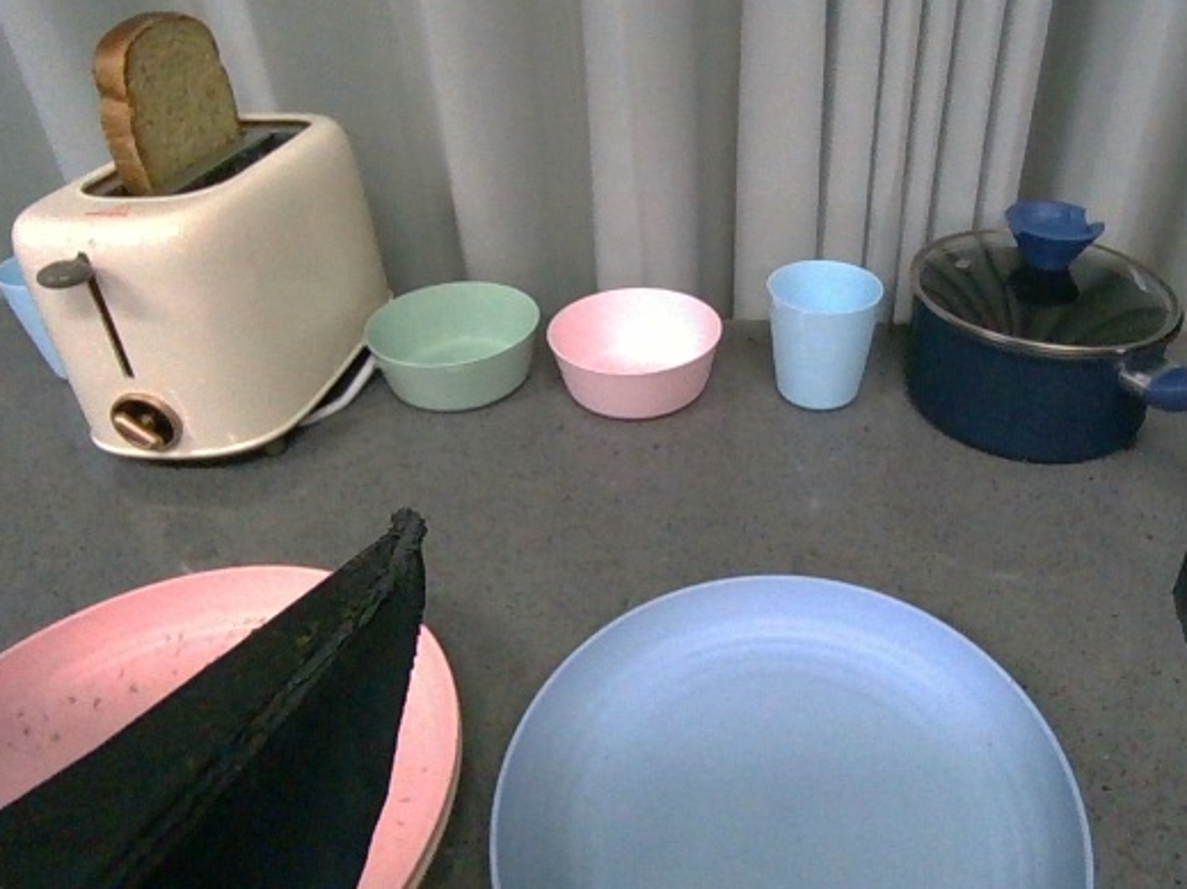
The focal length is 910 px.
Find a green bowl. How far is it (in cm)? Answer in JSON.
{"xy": [451, 346], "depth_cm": 66.3}
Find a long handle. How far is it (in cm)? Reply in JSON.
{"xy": [1172, 387], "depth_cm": 50.8}
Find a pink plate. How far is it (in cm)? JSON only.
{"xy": [69, 684], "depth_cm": 39.1}
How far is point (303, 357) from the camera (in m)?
0.568
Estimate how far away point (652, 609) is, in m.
0.422
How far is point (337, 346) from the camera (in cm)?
61.0
